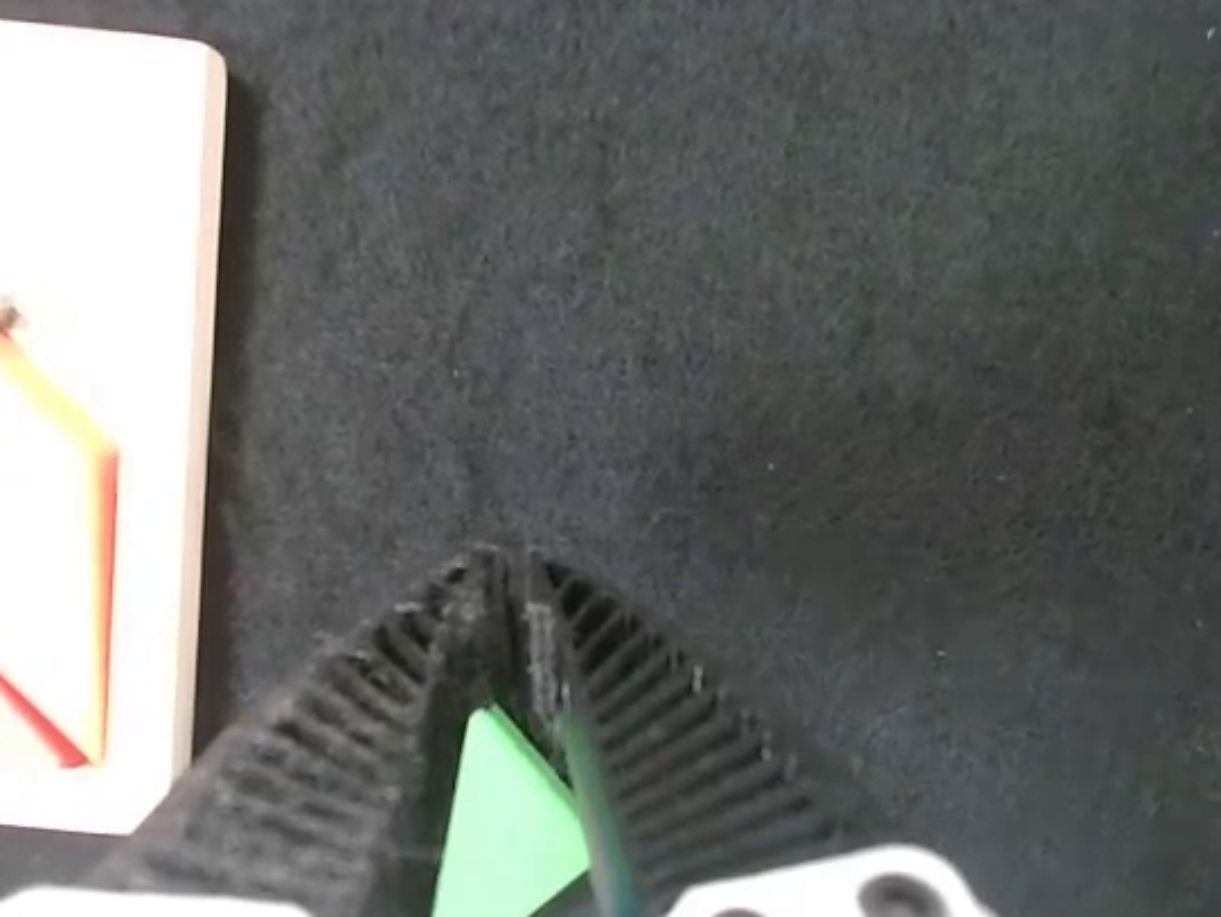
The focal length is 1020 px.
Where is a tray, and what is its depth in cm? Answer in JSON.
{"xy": [183, 368], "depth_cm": 15.5}
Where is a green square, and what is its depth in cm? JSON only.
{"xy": [485, 830], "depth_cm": 16.0}
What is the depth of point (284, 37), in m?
0.158
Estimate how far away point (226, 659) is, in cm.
16.5
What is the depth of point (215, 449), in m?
0.162
